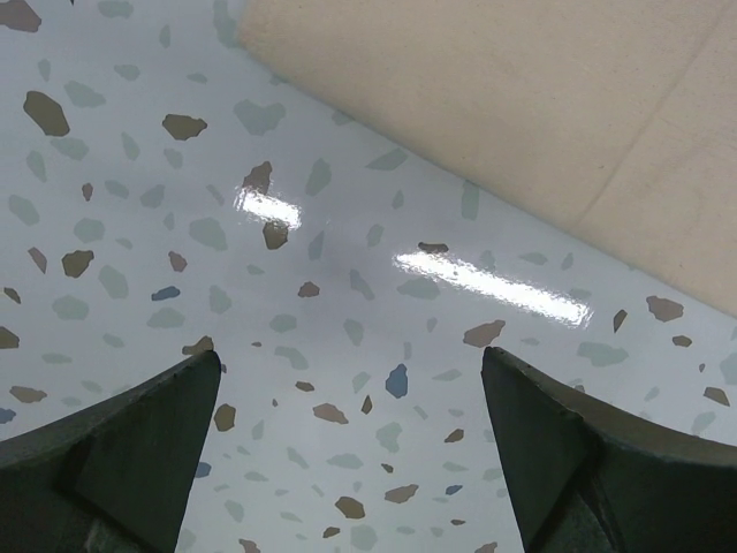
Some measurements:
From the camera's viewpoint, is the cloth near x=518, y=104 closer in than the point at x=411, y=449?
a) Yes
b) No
a
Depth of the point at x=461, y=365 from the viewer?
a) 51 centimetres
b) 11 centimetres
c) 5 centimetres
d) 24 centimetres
d
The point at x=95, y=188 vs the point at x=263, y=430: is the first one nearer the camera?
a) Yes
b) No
a
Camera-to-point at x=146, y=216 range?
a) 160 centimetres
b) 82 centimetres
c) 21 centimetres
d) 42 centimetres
c
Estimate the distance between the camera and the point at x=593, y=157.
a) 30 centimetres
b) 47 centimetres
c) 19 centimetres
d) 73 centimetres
c
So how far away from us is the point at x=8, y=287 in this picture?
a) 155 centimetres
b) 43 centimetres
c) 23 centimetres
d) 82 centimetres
c
